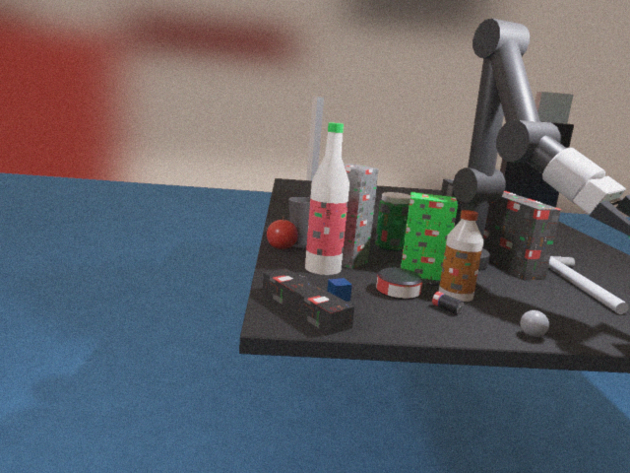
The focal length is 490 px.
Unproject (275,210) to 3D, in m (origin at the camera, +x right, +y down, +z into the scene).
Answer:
(-0.123, -0.081, 1.523)

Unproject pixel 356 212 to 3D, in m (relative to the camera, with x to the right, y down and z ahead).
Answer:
(0.087, -0.050, 1.021)

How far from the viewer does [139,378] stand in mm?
1805

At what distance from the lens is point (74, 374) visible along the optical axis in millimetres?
1796

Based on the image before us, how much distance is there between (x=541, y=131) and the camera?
88.7cm

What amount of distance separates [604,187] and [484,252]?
0.357 metres

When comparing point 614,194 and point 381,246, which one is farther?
point 381,246

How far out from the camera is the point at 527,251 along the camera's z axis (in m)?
1.064

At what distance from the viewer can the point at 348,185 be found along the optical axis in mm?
987

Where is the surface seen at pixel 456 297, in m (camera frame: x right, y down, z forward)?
(0.266, 0.114, 0.927)

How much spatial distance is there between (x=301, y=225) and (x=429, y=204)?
321mm

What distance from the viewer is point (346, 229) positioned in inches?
41.14

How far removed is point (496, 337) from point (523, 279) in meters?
0.333

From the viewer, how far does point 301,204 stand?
115.3 centimetres

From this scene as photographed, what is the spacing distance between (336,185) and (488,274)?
41.3cm

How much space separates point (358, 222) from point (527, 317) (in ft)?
1.248

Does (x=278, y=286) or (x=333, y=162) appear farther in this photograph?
(x=333, y=162)

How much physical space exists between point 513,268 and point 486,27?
1.701 feet

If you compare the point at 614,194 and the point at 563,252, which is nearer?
the point at 614,194

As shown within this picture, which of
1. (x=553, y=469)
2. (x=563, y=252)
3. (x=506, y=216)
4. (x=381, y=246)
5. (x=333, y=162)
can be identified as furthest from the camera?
(x=553, y=469)

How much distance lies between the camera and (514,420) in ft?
5.725

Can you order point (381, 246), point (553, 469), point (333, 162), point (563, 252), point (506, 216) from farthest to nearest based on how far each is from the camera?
point (553, 469), point (563, 252), point (381, 246), point (506, 216), point (333, 162)

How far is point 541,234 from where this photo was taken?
1052 mm
